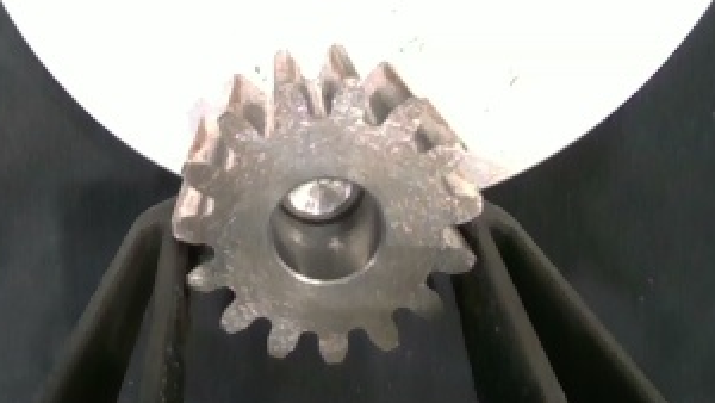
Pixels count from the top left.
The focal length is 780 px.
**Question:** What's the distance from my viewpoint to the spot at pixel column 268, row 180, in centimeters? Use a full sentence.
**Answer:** From the viewpoint of this photo, the spot at pixel column 268, row 180 is 10.2 centimeters away.

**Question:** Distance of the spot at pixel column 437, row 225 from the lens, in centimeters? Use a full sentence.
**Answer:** In this image, the depth of the spot at pixel column 437, row 225 is roughly 10.5 centimeters.

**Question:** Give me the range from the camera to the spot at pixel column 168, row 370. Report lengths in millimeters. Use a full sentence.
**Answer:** The spot at pixel column 168, row 370 lies at roughly 84 millimeters from the camera.

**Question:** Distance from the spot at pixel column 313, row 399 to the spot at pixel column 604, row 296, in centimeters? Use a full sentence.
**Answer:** The direct distance between the spot at pixel column 604, row 296 and the spot at pixel column 313, row 399 works out to 6.7 centimeters.

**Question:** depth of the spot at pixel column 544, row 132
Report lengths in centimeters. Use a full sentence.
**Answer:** The spot at pixel column 544, row 132 appears at a camera distance of 15.2 centimeters.

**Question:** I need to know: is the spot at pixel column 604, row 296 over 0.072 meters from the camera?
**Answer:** yes

